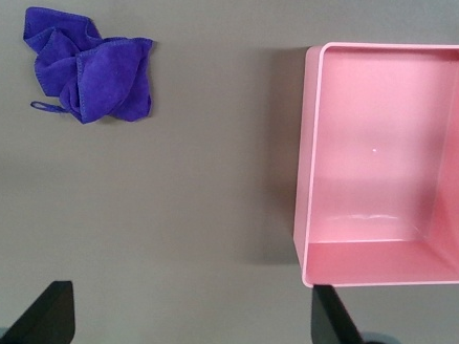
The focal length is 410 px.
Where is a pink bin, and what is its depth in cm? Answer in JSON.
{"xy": [377, 261], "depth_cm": 59.7}
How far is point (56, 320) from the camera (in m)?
0.134
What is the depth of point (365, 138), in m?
0.599
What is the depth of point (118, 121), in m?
0.571
